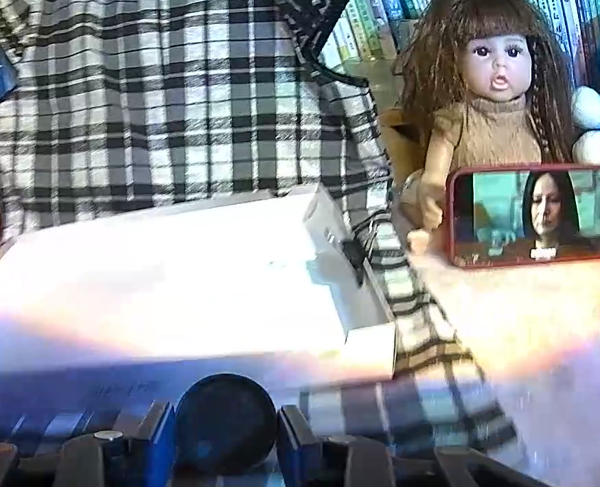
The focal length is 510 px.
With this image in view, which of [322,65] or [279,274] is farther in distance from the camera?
[322,65]

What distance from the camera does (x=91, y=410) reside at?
0.259 metres

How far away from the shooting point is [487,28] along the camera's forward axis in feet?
1.248

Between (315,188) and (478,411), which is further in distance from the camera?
(315,188)

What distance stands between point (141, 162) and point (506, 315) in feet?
1.128

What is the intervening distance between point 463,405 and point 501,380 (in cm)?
3.7

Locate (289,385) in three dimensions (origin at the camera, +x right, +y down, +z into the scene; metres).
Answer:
(-0.005, 0.075, 0.267)

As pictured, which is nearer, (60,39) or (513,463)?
(513,463)

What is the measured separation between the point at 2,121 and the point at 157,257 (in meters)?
0.235

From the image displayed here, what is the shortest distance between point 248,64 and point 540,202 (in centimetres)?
29.1

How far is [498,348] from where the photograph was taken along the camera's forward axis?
0.968 feet

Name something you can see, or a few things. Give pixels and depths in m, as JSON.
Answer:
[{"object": "black disc", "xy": [226, 432], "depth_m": 0.134}]

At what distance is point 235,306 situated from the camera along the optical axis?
355 millimetres

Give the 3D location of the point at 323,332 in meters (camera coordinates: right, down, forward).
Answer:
(0.015, 0.055, 0.319)

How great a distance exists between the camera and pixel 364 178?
19.14 inches

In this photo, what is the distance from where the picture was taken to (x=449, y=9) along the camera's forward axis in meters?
0.389

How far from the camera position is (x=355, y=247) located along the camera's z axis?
13.71 inches

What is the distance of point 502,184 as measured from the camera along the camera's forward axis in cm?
37.4
